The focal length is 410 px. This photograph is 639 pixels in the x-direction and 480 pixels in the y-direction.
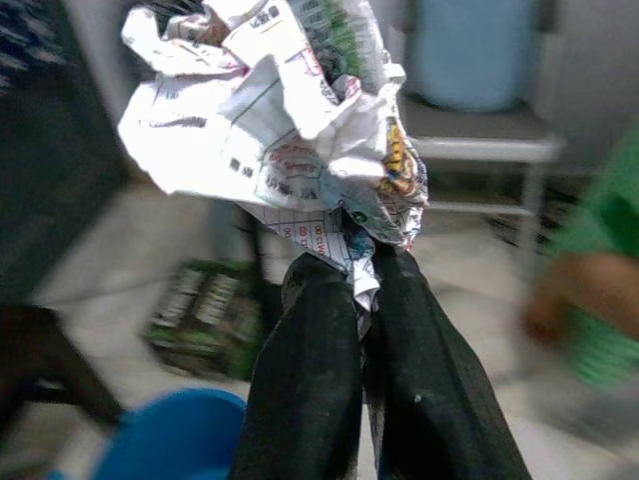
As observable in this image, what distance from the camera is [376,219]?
7.6cm

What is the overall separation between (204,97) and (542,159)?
3.270 ft

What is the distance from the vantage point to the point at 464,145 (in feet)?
2.970

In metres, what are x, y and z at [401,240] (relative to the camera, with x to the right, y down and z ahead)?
(0.017, 0.001, 0.082)

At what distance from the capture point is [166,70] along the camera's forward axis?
0.239ft

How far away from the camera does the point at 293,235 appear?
7.6cm

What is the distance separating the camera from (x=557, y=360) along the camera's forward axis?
92.6 centimetres

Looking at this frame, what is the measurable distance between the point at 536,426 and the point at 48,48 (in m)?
1.426

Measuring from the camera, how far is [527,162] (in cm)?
91.5

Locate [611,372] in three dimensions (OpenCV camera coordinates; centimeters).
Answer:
(61.2, 28.0, 84.5)

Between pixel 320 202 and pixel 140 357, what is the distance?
102.4 cm

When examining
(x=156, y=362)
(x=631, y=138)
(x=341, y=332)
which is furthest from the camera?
(x=156, y=362)

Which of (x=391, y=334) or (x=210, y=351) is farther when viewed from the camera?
(x=210, y=351)

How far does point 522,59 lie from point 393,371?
114.9cm

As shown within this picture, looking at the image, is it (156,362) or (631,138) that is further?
(156,362)

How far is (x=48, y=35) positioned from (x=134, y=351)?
2.665 feet

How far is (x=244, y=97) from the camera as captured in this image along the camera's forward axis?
70mm

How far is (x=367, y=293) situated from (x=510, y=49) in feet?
3.653

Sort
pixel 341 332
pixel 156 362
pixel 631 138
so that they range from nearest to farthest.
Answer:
pixel 341 332
pixel 631 138
pixel 156 362

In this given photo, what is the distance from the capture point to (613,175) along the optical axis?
85.1cm

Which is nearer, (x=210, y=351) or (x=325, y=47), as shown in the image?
(x=325, y=47)

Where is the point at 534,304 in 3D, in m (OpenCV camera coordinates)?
(0.498, 0.153, 0.931)

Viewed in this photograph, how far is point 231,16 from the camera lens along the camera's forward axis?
7.1 centimetres
